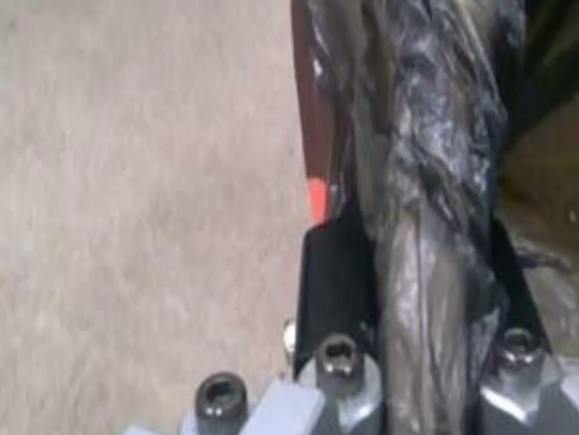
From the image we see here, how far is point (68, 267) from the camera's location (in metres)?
0.449

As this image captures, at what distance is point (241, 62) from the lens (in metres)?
0.567

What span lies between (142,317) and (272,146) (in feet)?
0.514

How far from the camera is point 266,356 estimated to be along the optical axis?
0.430 meters

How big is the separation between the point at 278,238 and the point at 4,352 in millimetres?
195

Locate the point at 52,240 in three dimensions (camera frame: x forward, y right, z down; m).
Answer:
(0.457, -0.170, 0.012)

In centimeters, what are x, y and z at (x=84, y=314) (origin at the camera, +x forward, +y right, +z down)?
(43.4, -13.9, 4.9)

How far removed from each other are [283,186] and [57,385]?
0.652ft

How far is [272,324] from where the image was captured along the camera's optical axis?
1.455 ft

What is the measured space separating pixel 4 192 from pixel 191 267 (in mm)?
145

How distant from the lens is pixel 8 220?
1.509ft

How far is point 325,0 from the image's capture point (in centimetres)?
14.2

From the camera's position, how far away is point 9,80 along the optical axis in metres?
0.525

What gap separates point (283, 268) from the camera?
0.466 m

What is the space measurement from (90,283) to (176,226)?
0.069 metres

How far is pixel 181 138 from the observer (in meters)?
0.519

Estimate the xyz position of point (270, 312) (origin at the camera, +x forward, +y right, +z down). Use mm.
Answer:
(448, -13, 51)
